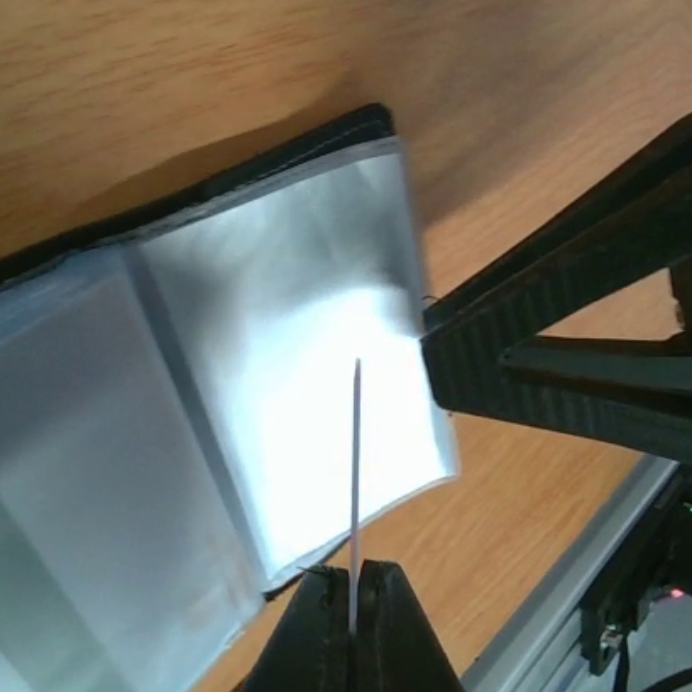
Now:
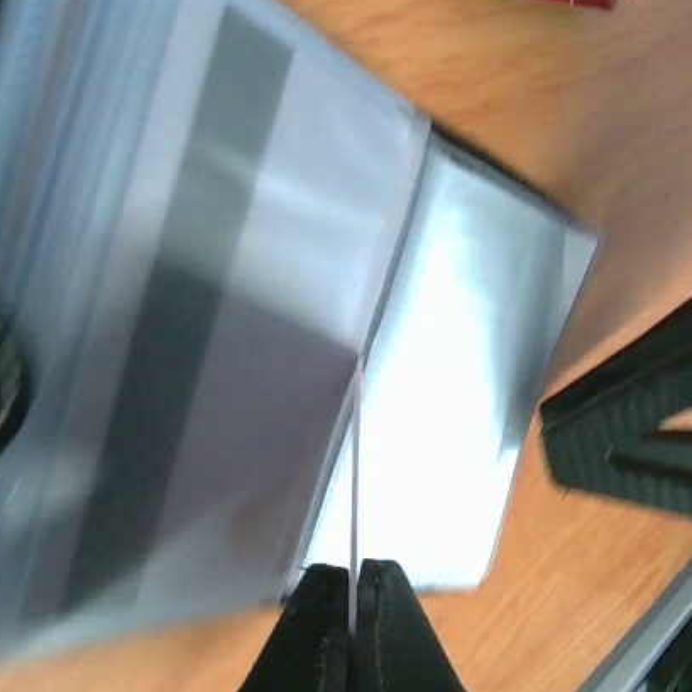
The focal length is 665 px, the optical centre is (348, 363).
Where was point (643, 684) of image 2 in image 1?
[577, 611]
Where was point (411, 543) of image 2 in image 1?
[302, 491]
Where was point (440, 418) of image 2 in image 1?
[317, 369]
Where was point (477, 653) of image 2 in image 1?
hidden
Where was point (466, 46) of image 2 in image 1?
out of view
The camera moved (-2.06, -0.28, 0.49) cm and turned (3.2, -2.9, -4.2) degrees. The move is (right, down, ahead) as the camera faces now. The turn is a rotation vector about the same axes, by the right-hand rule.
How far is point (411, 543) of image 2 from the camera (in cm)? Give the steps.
Same point in image 1: (302, 491)
Lens distortion: small
With the camera's turn undone = (302, 491) rotated by (-3.2, 2.9, 4.2) degrees = (325, 527)
Shift in x = 325 - 411 = -86 px
Pixels from centre = 325 - 348 = -23 px
Depth = (focal length · move right - pixels from centre · move ahead) / shift = (665 · (-2.06) - (-23) · 0.49) / (-86) = (-1369.9 - (-11.27)) / (-86) = -1358.63 / (-86) = 15.8 cm
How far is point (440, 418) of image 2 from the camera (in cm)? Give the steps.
Same point in image 1: (317, 369)
Lens distortion: small
With the camera's turn undone = (317, 369) rotated by (-3.2, 2.9, 4.2) degrees = (349, 405)
Shift in x = 349 - 440 = -91 px
Pixels from centre = 349 - 348 = 1 px
Depth = (focal length · move right - pixels from centre · move ahead) / shift = (665 · (-2.06) - 1 · 0.49) / (-91) = (-1369.9 - 0.49) / (-91) = -1370.39 / (-91) = 15.1 cm
